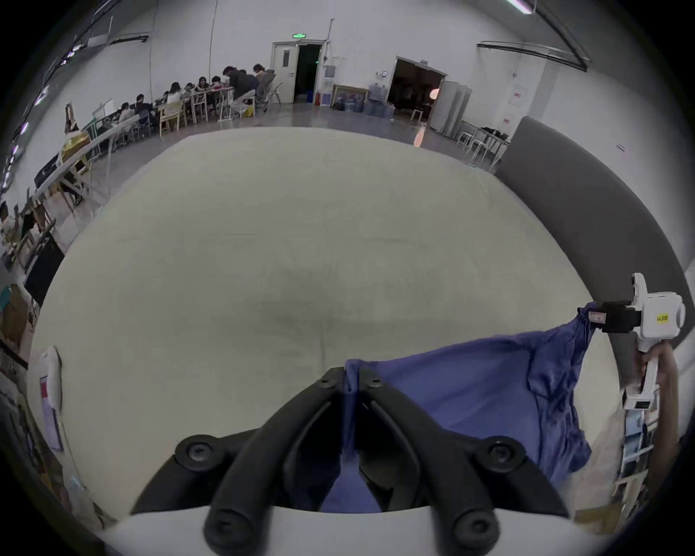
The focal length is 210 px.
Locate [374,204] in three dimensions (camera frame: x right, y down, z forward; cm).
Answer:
(6.7, -18.5, 48.7)

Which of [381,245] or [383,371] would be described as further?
[381,245]

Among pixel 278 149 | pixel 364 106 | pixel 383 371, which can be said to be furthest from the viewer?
pixel 364 106

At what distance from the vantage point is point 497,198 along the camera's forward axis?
0.760m

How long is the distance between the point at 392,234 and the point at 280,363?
12.85 inches

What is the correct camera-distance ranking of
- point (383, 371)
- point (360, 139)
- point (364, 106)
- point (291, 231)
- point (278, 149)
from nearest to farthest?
point (383, 371), point (291, 231), point (278, 149), point (360, 139), point (364, 106)

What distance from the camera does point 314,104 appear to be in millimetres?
4533

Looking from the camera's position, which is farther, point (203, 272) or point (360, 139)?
point (360, 139)

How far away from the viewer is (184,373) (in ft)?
0.647

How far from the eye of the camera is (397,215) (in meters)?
0.472

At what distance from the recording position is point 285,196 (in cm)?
45.3

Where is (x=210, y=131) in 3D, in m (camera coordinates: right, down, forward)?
(-2.382, -2.554, 2.436)

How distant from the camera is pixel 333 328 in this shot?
27.9 centimetres

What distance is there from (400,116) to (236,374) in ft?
25.252

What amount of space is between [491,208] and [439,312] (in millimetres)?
626

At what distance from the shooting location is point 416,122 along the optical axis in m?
5.186

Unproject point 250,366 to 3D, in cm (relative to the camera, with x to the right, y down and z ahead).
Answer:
(-12.3, 11.1, 22.7)

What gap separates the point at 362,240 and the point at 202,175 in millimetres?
548

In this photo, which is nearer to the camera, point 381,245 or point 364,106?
point 381,245

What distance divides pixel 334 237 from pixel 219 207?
0.283 metres

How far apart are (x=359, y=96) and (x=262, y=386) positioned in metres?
6.416

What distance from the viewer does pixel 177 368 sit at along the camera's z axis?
0.650 ft

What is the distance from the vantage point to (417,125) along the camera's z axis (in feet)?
16.046
